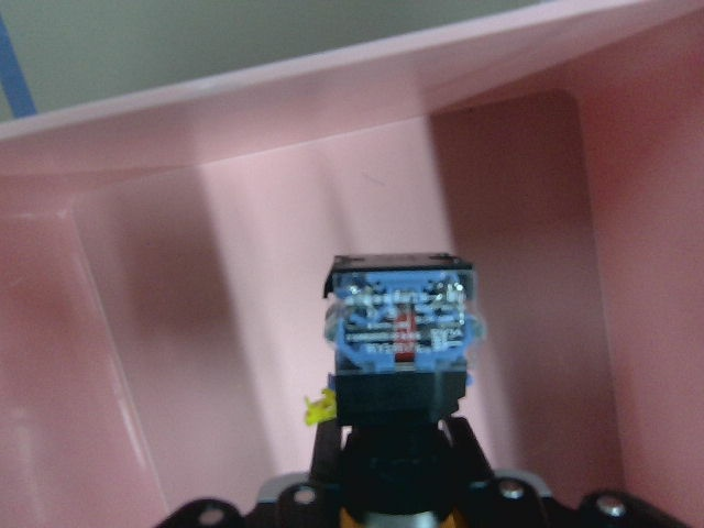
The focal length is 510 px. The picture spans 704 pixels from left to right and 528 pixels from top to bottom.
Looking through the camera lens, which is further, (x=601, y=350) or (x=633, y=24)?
(x=601, y=350)

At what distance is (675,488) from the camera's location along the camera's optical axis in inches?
9.22

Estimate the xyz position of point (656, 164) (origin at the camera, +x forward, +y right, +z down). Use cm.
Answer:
(20.4, 12.1, -4.1)

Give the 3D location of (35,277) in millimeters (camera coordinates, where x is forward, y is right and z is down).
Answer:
(226, -141, 5)

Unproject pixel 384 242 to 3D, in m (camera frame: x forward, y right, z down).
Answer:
(0.251, 0.015, -0.011)

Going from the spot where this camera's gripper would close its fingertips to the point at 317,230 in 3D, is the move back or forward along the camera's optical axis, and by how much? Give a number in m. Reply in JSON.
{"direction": "forward", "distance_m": 0.089}

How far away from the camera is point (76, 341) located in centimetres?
23.8

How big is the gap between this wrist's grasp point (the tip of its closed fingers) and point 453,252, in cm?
11.8

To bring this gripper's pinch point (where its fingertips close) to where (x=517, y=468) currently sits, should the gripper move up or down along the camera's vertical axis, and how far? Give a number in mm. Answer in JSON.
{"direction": "down", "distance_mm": 50}

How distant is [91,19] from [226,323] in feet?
0.503

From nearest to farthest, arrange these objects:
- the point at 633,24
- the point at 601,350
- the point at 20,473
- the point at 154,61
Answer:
the point at 633,24, the point at 20,473, the point at 154,61, the point at 601,350

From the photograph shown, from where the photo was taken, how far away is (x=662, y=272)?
0.702 ft

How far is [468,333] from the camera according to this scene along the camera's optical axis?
132 millimetres

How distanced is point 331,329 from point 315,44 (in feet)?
0.514

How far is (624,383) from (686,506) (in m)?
0.058

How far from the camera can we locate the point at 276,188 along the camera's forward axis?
24.5 cm

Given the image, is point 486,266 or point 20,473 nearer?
point 20,473

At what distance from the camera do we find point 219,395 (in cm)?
26.1

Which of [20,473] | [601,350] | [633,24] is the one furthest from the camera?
[601,350]

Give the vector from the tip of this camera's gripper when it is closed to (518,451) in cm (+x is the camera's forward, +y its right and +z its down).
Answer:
(10.9, 7.5, 4.1)

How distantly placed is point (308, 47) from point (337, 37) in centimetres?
1.4

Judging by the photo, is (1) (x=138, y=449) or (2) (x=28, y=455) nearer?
(2) (x=28, y=455)

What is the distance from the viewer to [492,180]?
0.808 feet

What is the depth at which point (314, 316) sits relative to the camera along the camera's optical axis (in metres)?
0.256

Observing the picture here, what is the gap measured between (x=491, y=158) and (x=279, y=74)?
0.158 meters

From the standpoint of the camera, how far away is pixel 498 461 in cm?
27.1

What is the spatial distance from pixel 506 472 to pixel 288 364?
0.154m
